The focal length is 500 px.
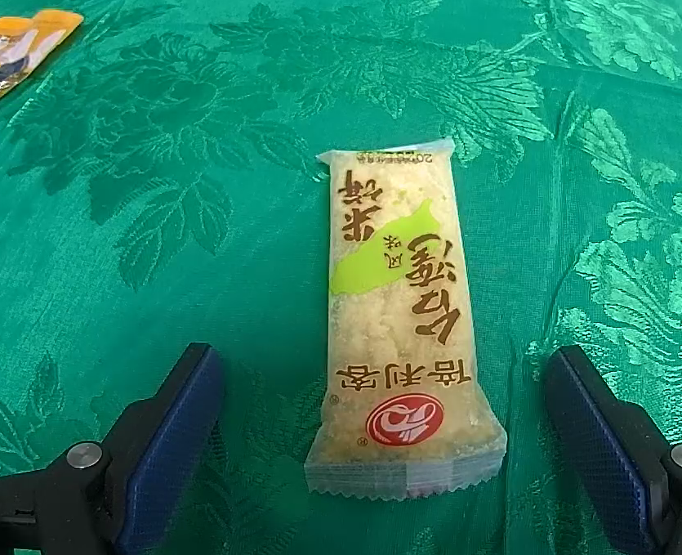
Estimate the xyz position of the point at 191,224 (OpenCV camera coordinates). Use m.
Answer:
(-0.047, -0.016, 0.153)

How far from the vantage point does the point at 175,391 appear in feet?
0.32

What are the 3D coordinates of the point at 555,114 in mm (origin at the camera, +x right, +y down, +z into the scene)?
(80, -60, 170)

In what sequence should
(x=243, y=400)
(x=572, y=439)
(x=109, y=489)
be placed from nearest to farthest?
(x=109, y=489)
(x=572, y=439)
(x=243, y=400)

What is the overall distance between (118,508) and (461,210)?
4.81 inches

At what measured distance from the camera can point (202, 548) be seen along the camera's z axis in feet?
0.34

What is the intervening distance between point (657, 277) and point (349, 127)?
11.4cm

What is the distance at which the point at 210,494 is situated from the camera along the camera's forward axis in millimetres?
111

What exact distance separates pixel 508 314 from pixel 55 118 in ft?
0.65

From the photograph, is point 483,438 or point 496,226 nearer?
point 483,438

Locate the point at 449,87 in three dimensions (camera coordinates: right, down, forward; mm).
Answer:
(41, -73, 181)

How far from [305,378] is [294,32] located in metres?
0.16

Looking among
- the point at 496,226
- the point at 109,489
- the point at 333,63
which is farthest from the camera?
the point at 333,63

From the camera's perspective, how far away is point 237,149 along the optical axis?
0.560 ft

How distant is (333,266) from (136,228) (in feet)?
0.22

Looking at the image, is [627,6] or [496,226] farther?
[627,6]

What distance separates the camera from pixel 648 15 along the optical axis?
0.21 metres

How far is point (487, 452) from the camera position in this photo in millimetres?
105

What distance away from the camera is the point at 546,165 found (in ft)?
0.51

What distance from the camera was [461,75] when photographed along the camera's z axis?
184 mm

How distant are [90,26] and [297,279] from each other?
0.701 ft

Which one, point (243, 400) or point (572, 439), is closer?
point (572, 439)

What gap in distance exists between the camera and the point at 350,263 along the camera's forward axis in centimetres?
13.6
